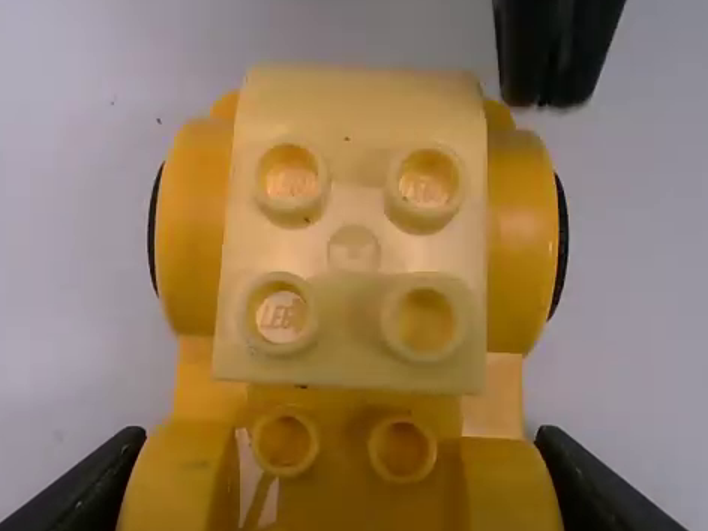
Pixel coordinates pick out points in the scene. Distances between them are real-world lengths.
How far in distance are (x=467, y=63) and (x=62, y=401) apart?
0.335ft

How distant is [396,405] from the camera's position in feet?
0.269

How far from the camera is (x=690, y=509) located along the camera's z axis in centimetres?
10.0

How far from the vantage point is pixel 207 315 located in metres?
0.083

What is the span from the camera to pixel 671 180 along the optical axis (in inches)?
4.39

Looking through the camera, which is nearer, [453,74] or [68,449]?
[453,74]

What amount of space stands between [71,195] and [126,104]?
2.2 centimetres

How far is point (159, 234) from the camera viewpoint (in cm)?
8.0

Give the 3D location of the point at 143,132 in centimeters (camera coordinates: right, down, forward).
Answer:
(-4.3, -2.7, 11.7)

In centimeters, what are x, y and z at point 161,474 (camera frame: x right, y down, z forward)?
(-2.5, 2.7, 7.4)

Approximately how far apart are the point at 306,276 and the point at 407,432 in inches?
1.06

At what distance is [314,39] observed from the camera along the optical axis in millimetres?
120

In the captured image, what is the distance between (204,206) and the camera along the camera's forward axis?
0.256 feet

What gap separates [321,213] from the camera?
71mm

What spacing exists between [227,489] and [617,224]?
0.082 meters

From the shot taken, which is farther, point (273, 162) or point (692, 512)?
point (692, 512)

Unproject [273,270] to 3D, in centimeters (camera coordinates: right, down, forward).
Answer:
(-1.0, 0.1, 7.1)

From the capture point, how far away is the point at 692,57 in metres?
0.116

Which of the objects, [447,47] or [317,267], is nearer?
[317,267]

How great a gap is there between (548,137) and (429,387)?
6.6 centimetres

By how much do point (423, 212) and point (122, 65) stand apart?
0.280 feet
